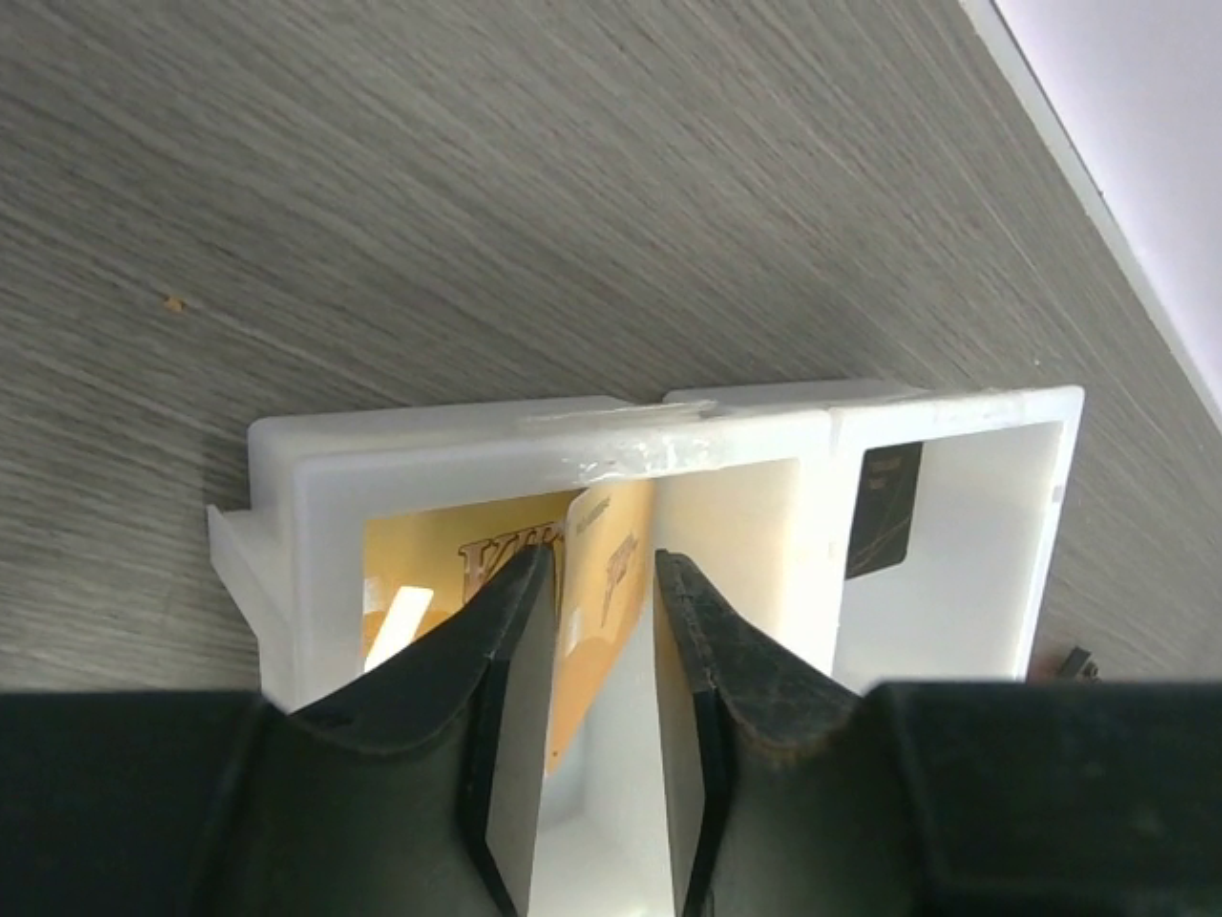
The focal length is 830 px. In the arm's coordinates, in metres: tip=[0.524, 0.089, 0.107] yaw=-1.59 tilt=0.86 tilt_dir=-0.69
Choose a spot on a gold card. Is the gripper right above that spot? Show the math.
Gold card: at (623, 545)
Spot straight below the gripper: (466, 497)
Gap right in the image ≈ 0.040 m
Gap up in the image ≈ -0.017 m
Image right, in the arm's axes = (cos(yaw), sin(yaw)) = (cos(-1.59), sin(-1.59)) = (-0.019, -1.000)
Image up, in the arm's axes = (-sin(yaw), cos(yaw)) = (1.000, -0.019)
Move = gap right × image right + gap up × image up = 0.040 × (-0.019, -1.000) + (-0.017) × (1.000, -0.019) = (-0.018, -0.040) m
New position = tip + move = (0.524, 0.089) + (-0.018, -0.040) = (0.506, 0.049) m
Distance to move = √((-0.018)² + (-0.040)²) = 0.044 m
Lined up (within 0.02 m)? 0.044 ≥ 0.02, so no
